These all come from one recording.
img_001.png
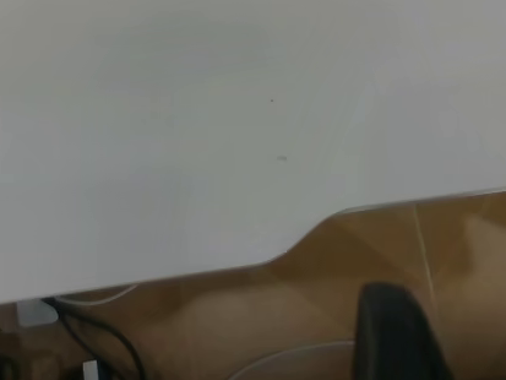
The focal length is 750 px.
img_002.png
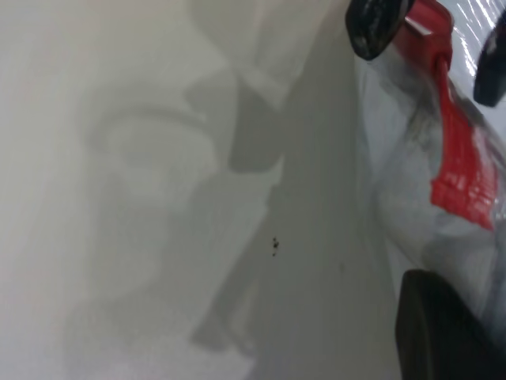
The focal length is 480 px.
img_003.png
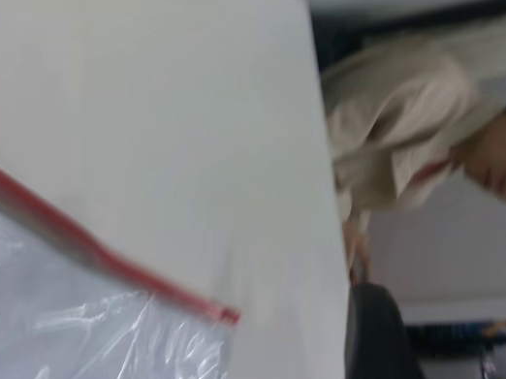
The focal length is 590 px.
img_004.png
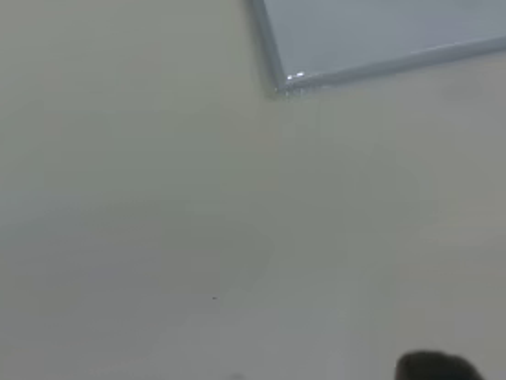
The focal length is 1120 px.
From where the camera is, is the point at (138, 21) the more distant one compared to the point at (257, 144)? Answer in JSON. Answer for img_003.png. {"estimate": false}
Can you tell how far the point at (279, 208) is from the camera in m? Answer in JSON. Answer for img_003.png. {"estimate_m": 0.63}
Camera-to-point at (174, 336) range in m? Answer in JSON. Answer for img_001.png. {"estimate_m": 1.37}
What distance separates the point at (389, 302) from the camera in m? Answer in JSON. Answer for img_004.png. {"estimate_m": 0.51}
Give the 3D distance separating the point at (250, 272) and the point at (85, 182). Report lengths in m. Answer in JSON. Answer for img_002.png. {"estimate_m": 0.07}
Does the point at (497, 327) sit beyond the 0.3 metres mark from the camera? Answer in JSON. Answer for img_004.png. {"estimate": true}
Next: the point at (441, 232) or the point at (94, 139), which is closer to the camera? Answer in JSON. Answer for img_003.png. {"estimate": "point at (94, 139)"}
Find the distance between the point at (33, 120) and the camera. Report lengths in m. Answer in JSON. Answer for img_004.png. {"estimate_m": 0.53}
